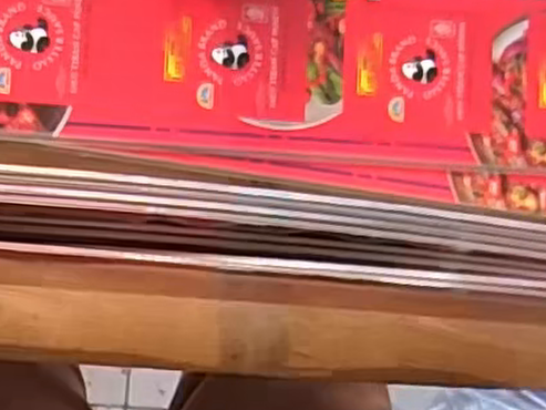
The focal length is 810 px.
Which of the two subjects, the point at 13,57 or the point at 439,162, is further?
the point at 439,162

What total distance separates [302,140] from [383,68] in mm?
63

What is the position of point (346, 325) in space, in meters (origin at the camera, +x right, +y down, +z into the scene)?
(0.039, 0.067, 0.453)

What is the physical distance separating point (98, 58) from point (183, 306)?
140 millimetres

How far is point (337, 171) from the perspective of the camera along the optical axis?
1.471ft

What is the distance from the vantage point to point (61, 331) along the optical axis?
0.414 m

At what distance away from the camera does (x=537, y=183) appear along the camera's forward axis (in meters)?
0.480

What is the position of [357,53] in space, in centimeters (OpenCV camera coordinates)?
(4.5, -8.4, 45.6)

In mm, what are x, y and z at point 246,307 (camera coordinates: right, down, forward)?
(-15, 56, 439)

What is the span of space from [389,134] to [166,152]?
125 millimetres

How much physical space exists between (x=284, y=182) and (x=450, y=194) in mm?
95

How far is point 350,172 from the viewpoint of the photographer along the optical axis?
450mm

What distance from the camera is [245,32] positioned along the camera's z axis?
1.446 ft

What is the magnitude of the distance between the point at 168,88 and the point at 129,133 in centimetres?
3.3

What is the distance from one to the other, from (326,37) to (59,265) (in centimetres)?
19.2

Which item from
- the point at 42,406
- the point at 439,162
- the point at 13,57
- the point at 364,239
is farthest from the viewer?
the point at 42,406

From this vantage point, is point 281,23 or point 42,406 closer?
point 281,23

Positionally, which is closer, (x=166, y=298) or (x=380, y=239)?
(x=380, y=239)

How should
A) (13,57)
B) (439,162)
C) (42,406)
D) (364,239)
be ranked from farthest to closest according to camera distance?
(42,406)
(439,162)
(13,57)
(364,239)

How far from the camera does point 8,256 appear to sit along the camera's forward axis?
41.3 centimetres

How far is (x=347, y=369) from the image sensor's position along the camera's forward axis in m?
0.456

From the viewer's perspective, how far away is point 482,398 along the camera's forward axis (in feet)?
3.752

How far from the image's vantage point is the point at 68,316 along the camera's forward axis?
41.5cm
